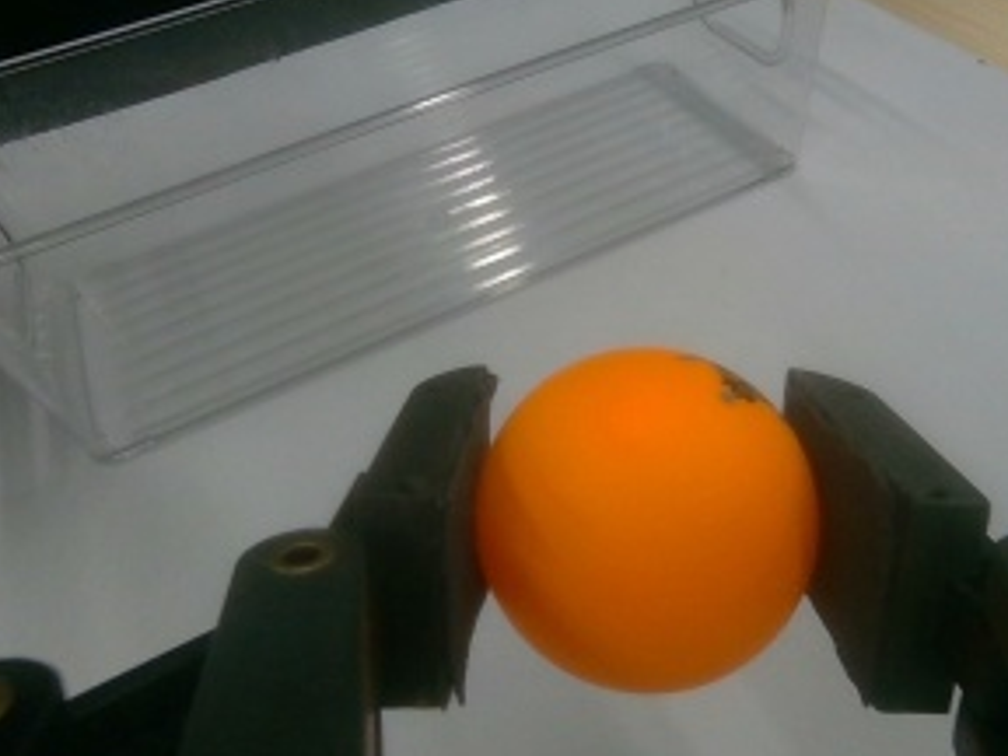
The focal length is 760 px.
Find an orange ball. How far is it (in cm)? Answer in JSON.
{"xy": [645, 505], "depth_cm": 7.5}
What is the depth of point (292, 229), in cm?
27.6
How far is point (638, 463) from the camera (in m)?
0.077
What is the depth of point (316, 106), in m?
0.276
